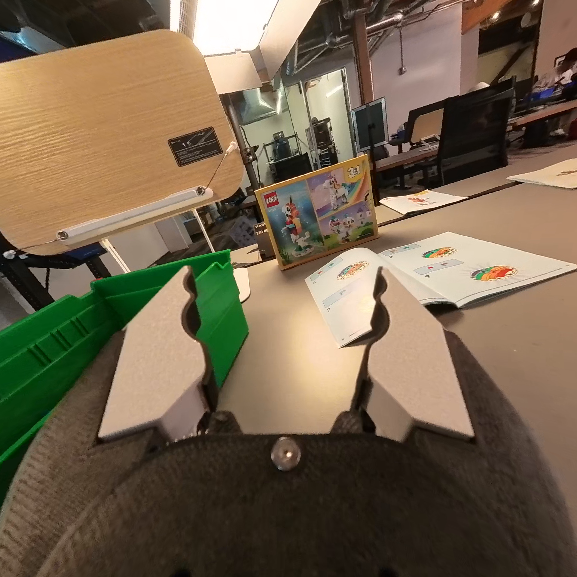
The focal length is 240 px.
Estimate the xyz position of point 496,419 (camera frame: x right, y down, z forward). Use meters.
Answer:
(0.052, 0.033, 0.060)

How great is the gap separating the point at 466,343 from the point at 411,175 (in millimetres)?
5563

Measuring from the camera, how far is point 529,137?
13.801ft

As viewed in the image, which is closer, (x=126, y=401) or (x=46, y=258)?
(x=126, y=401)

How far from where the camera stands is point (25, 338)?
24.4 centimetres

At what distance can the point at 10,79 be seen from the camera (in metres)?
0.310

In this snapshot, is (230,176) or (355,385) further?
(230,176)

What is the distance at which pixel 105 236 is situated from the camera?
350mm

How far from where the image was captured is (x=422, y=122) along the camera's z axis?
2237mm

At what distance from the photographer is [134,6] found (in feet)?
9.748

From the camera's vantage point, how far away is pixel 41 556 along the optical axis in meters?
0.041

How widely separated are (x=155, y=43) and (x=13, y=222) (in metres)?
0.313

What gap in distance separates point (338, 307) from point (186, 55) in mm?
414

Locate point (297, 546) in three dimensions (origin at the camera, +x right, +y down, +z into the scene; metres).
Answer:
(0.002, 0.042, 0.039)

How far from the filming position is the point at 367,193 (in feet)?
1.352

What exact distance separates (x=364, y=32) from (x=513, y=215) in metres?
5.415

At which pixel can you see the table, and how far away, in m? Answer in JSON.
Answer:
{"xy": [296, 343], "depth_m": 0.253}

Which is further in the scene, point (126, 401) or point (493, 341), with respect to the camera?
point (493, 341)
